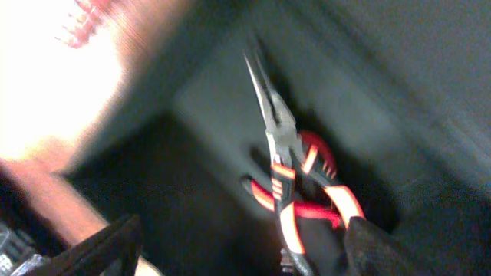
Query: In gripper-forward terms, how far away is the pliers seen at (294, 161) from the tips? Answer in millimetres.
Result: 77 millimetres.
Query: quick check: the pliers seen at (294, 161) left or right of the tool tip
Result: It's right for the pliers seen at (294, 161).
